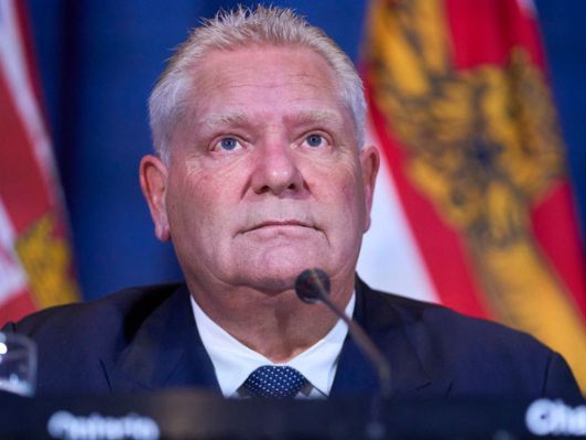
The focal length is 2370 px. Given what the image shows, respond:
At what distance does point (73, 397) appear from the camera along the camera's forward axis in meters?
2.36

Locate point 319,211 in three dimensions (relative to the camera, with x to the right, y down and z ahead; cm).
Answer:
(5, -2, 413)

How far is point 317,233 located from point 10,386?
1.14 metres

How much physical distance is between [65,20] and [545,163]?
129 centimetres

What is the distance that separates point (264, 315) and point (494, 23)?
215cm

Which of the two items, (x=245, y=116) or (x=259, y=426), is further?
(x=245, y=116)

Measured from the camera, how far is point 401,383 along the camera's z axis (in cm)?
418

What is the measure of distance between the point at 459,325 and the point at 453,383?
0.38 meters

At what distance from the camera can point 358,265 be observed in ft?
20.0

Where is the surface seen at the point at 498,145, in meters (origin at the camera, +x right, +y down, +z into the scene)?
(0.53, -0.19, 6.09)

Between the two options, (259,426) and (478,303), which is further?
(478,303)

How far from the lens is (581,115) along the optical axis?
6272 millimetres

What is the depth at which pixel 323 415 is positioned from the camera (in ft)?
7.68

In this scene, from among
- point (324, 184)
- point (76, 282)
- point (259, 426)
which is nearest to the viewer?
point (259, 426)

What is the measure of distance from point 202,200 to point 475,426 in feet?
6.49

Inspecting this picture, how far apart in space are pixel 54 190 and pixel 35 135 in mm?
147

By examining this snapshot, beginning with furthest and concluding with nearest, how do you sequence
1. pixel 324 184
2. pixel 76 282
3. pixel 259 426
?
pixel 76 282
pixel 324 184
pixel 259 426

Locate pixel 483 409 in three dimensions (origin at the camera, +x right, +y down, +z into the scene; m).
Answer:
(0.19, 0.19, 2.35)

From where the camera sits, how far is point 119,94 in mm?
6116

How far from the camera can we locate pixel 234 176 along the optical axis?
4.18 metres

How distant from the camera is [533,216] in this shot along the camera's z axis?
6.12 meters

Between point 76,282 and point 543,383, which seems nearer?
point 543,383

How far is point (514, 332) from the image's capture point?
462cm
